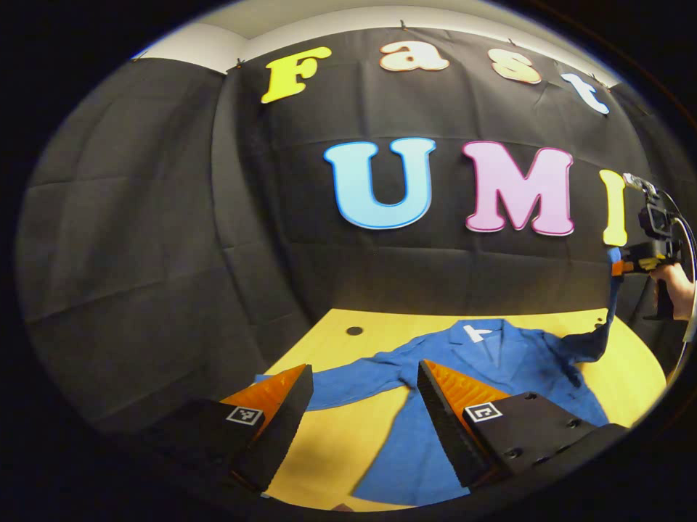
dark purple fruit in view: No.
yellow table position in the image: [347, 435]
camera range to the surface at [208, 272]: 0.77 m.
